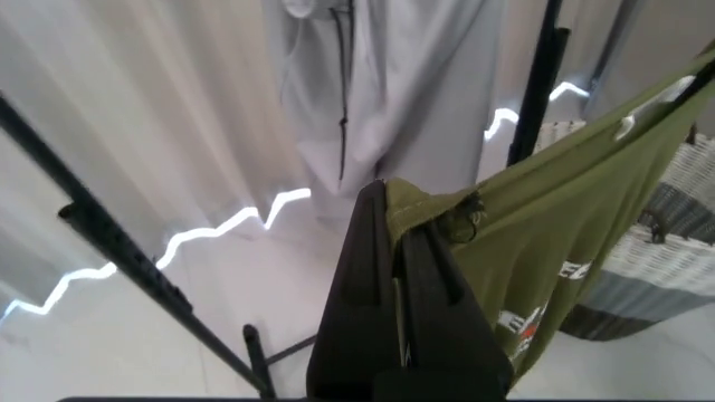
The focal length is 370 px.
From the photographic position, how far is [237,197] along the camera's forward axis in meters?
1.282

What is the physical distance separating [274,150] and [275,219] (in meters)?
0.266

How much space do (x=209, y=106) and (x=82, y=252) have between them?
2.065 ft

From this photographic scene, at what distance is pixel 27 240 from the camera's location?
1.032 meters

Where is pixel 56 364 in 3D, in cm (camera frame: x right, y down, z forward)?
(-85.5, 46.9, 103.4)

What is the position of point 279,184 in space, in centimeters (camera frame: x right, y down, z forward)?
(-27.1, -6.3, 133.0)

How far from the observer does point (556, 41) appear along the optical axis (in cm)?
57.0

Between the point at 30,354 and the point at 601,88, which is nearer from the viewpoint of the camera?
the point at 30,354

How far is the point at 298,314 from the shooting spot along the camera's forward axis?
106.2cm

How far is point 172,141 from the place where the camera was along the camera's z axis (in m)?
1.045

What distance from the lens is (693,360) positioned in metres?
0.868

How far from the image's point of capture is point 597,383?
857 mm

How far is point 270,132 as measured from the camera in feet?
3.828

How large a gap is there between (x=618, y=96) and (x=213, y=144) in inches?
60.45

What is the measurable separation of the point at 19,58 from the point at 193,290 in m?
0.736

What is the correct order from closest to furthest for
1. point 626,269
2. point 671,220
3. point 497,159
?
point 626,269 → point 671,220 → point 497,159

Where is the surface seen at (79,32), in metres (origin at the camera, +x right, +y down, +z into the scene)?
(-0.607, -0.376, 0.796)

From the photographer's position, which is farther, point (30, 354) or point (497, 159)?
point (497, 159)

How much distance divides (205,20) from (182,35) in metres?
0.065

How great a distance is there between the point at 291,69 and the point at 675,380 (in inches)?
42.97

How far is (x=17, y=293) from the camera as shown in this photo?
3.542 feet

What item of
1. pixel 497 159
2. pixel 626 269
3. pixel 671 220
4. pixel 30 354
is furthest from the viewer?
pixel 497 159
